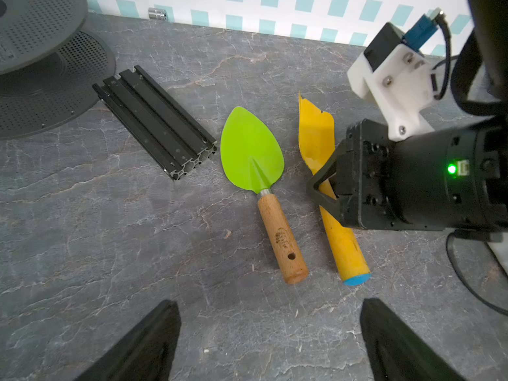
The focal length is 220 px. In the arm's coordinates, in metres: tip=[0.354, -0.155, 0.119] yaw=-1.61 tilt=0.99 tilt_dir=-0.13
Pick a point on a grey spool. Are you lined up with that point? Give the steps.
Grey spool: pixel (21, 103)
Spot straight below the gripper: (250, 317)
Offset right in the picture ≈ -0.265 m
Offset up in the picture ≈ 0.199 m
Picture right, in the arm's axes = (cos(yaw), sin(yaw)) = (cos(-1.61), sin(-1.61)) = (-0.039, -0.999)
Picture up, in the arm's axes = (-sin(yaw), cos(yaw)) = (0.999, -0.039)
Move = offset right × picture right + offset up × picture up = -0.265 × (-0.039, -0.999) + 0.199 × (0.999, -0.039) = (0.209, 0.257) m
New position = tip + move = (0.354, -0.155) + (0.209, 0.257) = (0.563, 0.102) m
Distance to move = √(0.209² + 0.257²) = 0.331 m
Lined up (within 0.02 m)? 0.331 ≥ 0.02, so no
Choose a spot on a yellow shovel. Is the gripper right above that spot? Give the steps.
Yellow shovel: pixel (317, 141)
Spot straight below the gripper: (250, 317)
Offset right in the picture ≈ 0.072 m
Offset up in the picture ≈ 0.170 m
Picture right, in the arm's axes = (cos(yaw), sin(yaw)) = (cos(-1.61), sin(-1.61)) = (-0.039, -0.999)
Picture up, in the arm's axes = (-sin(yaw), cos(yaw)) = (0.999, -0.039)
Move = offset right × picture right + offset up × picture up = 0.072 × (-0.039, -0.999) + 0.170 × (0.999, -0.039) = (0.167, -0.079) m
New position = tip + move = (0.354, -0.155) + (0.167, -0.079) = (0.521, -0.234) m
Distance to move = √(0.167² + (-0.079)²) = 0.185 m
Lined up (within 0.02 m)? 0.185 ≥ 0.02, so no
